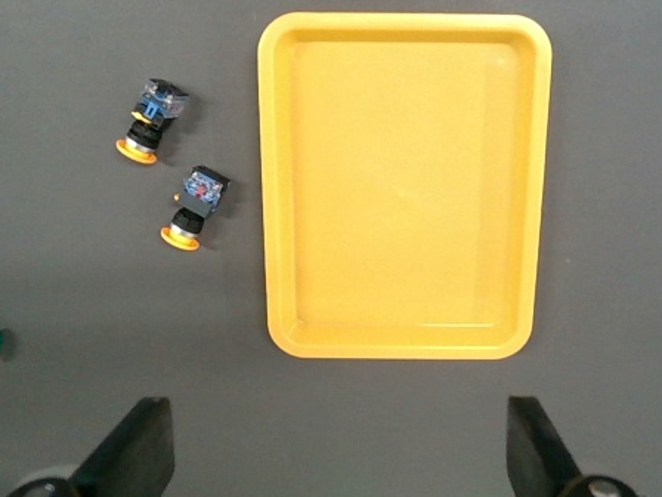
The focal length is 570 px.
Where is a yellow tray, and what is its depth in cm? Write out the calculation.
Pixel: (402, 120)
Endpoints: (404, 15), (404, 357)
Span in the image = 357 − 15 = 342 px
Actual span ≈ 33.0 cm
Distance = focal length × actual span ÷ span in the image = 570 × 33.0 ÷ 342 = 55.0 cm
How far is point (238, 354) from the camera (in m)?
0.618
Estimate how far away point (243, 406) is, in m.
0.632
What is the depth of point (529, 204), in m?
0.546
